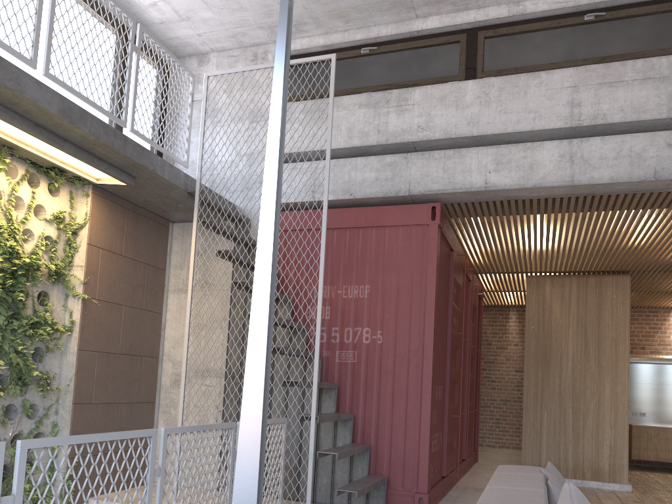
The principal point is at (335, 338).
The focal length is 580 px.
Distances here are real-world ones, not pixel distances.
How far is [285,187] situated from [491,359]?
8.15 metres

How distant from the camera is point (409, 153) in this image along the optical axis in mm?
5845

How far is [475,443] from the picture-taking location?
32.9ft

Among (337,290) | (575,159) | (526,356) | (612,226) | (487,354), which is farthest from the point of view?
(487,354)

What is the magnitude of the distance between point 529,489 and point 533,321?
6.30 meters

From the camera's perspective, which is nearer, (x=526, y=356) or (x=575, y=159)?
(x=575, y=159)

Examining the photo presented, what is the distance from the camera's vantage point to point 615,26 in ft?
17.7

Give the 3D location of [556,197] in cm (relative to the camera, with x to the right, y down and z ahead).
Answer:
(216, -138, 563)

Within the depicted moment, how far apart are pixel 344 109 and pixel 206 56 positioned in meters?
1.97

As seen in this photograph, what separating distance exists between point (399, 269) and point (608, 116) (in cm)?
235

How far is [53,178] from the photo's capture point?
5.24 metres

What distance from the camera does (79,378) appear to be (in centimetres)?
538

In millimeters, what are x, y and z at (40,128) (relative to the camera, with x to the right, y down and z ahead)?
(-2180, -1551, 4243)

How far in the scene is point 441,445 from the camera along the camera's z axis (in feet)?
21.3

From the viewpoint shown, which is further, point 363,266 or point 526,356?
point 526,356

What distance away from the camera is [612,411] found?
8.52m

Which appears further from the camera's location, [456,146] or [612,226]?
[612,226]

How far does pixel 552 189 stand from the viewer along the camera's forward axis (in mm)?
5424

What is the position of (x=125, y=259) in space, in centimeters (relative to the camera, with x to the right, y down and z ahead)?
(-217, -82, 594)

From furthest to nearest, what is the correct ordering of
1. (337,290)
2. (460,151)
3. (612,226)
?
1. (612,226)
2. (337,290)
3. (460,151)

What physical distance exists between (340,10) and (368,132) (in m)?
1.25

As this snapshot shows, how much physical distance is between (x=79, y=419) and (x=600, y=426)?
7099 millimetres

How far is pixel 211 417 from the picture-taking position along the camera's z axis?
6.31 metres
